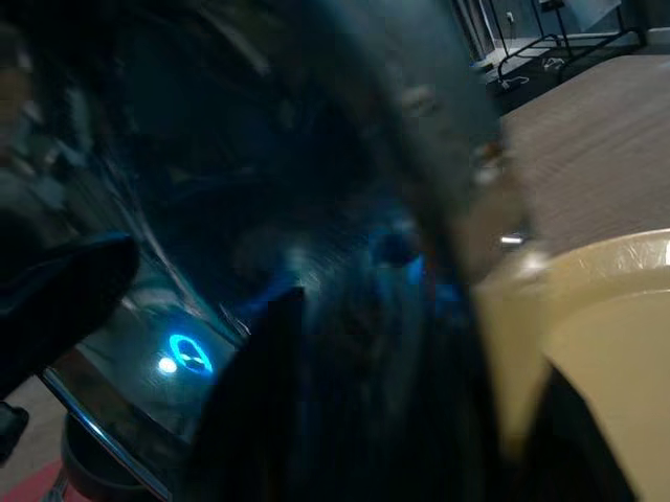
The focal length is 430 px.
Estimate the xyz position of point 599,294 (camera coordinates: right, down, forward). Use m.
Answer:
(0.143, 0.027, 0.231)

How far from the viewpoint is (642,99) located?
42.0 cm

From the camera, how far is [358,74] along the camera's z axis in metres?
0.070

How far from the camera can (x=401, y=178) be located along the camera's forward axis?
0.073m

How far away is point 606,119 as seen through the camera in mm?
421

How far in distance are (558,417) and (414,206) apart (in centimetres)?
4.1

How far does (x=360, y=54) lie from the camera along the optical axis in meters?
0.070

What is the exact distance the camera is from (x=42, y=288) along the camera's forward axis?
0.111 metres

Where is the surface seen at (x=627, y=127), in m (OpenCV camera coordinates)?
(0.268, -0.109, 0.391)

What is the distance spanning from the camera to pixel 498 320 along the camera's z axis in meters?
0.070

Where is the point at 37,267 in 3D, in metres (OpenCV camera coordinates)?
(-0.083, 0.006, 0.116)

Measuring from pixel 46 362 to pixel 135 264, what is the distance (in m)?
0.036

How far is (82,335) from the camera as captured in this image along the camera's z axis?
0.124 meters

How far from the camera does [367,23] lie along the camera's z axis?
69 millimetres

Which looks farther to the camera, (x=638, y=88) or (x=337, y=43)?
(x=638, y=88)

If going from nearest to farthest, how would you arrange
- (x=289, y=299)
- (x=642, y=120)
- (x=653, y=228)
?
(x=289, y=299) < (x=653, y=228) < (x=642, y=120)

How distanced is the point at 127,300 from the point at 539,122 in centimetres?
49.5

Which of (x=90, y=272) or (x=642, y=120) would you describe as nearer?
(x=90, y=272)

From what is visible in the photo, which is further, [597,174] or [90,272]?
[597,174]

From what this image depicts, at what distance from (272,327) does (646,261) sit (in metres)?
0.221

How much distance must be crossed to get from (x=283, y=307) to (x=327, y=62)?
54 mm

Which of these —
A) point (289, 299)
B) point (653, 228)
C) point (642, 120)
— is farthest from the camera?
point (642, 120)

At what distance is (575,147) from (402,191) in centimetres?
40.8
